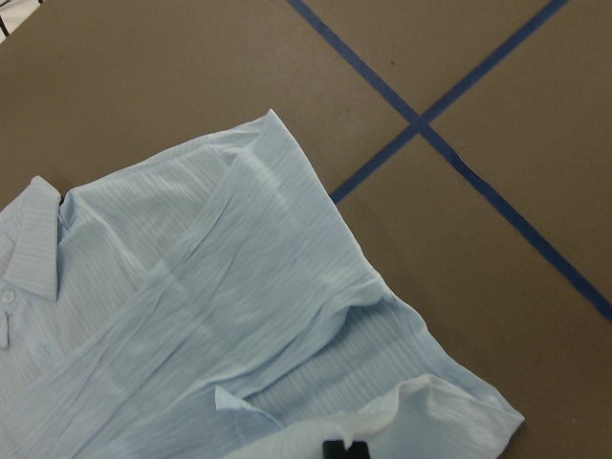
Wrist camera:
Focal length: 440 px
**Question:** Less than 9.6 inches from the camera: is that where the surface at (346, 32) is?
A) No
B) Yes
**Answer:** A

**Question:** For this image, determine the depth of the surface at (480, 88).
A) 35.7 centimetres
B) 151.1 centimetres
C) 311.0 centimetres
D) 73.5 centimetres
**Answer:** A

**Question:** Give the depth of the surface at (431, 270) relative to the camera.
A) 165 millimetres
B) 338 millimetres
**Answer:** B

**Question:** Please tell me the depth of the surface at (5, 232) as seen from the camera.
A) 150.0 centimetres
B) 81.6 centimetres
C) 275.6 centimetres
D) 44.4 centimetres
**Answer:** D

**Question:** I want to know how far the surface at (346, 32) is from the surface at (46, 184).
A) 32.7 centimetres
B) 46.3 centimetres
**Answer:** A

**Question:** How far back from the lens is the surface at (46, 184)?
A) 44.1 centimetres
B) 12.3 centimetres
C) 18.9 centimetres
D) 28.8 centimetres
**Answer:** A

